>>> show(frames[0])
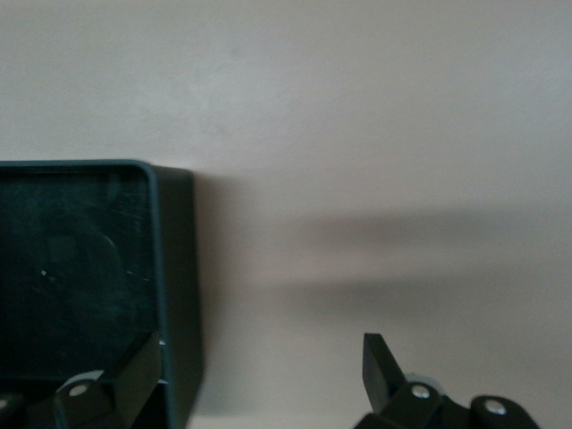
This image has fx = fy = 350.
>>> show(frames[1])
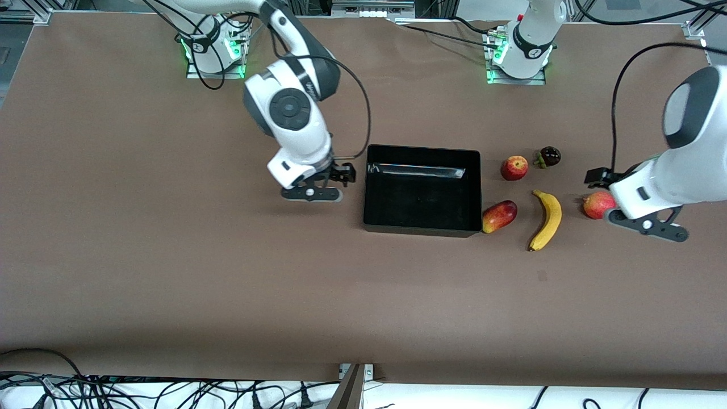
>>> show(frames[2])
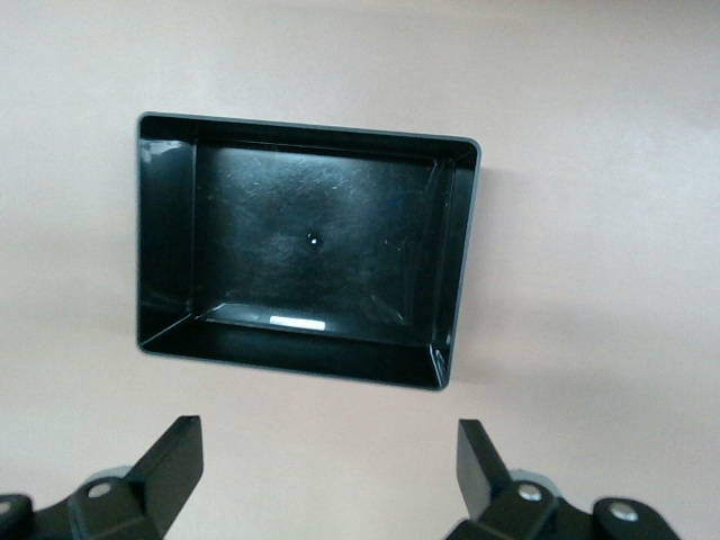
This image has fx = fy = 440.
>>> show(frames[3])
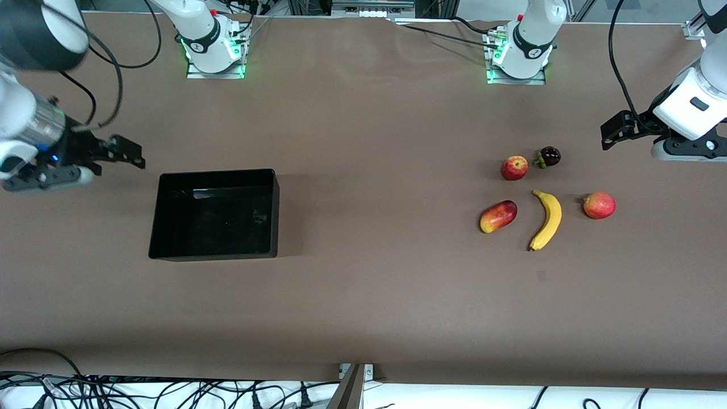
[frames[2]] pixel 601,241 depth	48 centimeters
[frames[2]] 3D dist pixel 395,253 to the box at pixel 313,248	10 centimeters
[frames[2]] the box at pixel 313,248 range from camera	51 centimeters
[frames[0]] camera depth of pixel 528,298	32 centimeters
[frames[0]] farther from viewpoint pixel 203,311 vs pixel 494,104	pixel 203,311
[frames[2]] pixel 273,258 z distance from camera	52 centimeters
